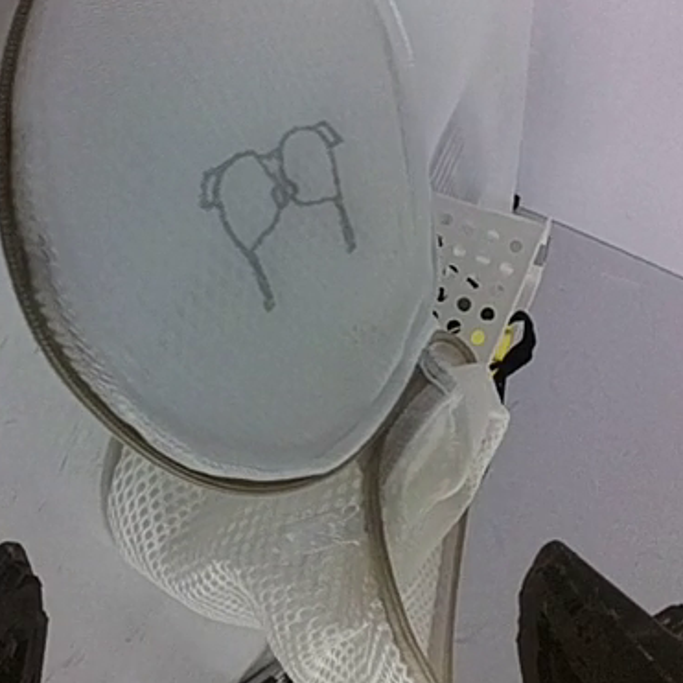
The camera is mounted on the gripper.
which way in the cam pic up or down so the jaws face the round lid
up
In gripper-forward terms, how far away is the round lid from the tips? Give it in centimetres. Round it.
approximately 7 centimetres
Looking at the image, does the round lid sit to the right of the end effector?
no
